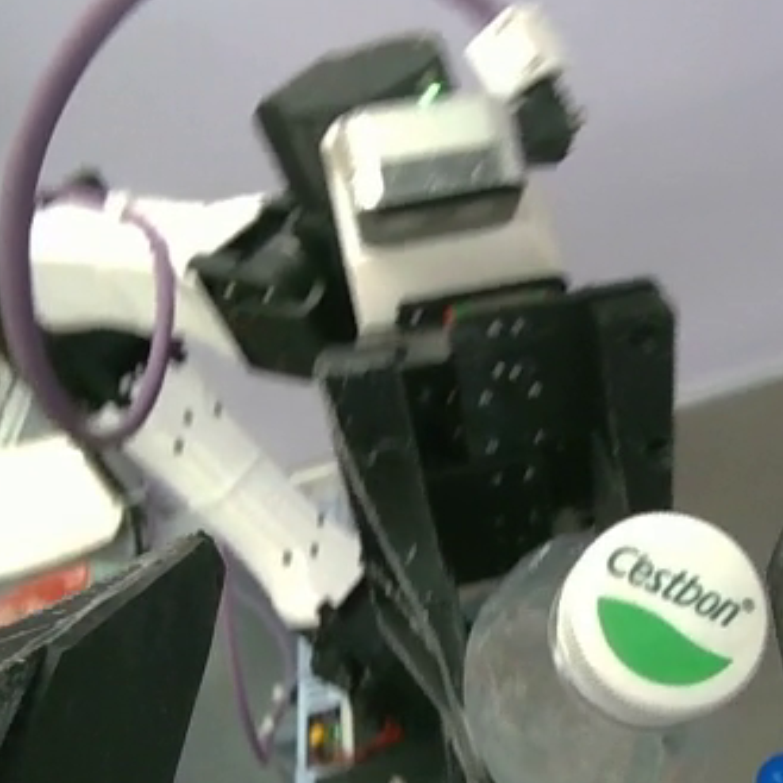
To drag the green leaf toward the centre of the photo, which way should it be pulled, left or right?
Left
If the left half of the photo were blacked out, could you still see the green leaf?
Yes
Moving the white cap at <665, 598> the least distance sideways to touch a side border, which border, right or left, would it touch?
Right
